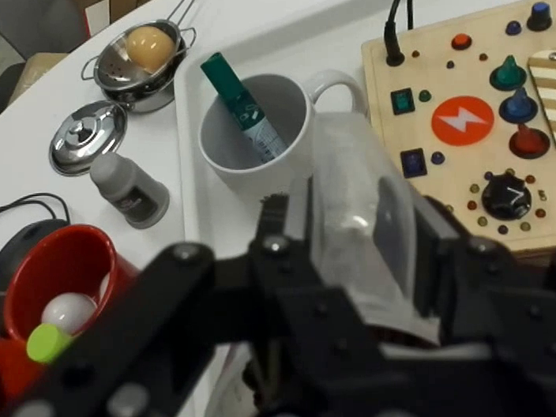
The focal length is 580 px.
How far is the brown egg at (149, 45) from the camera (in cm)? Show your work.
Physical size ≈ 4.4 cm
Edges: (136, 64), (161, 30)
Size in pixels = √((161 - 136)² + (64 - 30)²) = 42 px
Depth = focal length · physical size / size in pixels = 580 · 4.4 / 42 = 60.8 cm
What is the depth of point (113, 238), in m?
0.543
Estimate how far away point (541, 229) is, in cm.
35.3
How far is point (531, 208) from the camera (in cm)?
36.3
